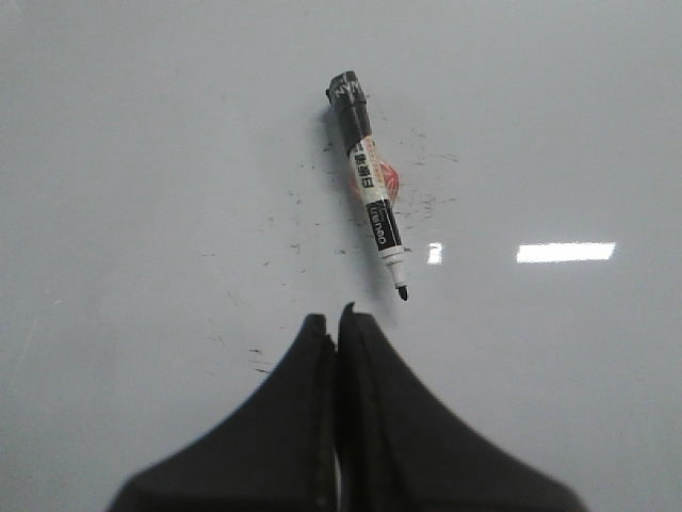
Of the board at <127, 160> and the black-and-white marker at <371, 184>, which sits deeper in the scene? The board is the farther one.
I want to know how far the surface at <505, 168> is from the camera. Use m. I'd say 0.323 m.
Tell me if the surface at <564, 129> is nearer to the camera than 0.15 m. nope
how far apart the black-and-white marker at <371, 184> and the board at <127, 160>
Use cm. Roughly 16.7 cm in a straight line.
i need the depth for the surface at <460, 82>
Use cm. 33.2 cm or so.
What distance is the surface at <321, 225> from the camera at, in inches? Approximately 13.0 in.
